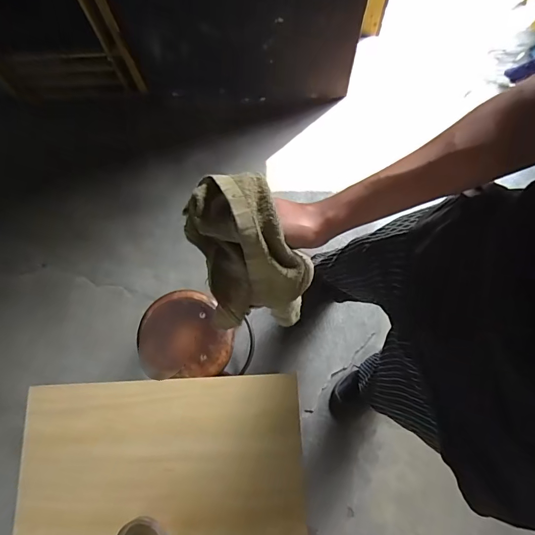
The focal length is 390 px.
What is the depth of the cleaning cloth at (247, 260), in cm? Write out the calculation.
Edges: (229, 174), (284, 327)
Real size ≈ 16.4 cm
Apparent size = √((284 - 229)² + (327 - 174)²) = 163 px
Depth = focal length · real size / apparent size = 390 · 16.4 / 163 = 39.2 cm
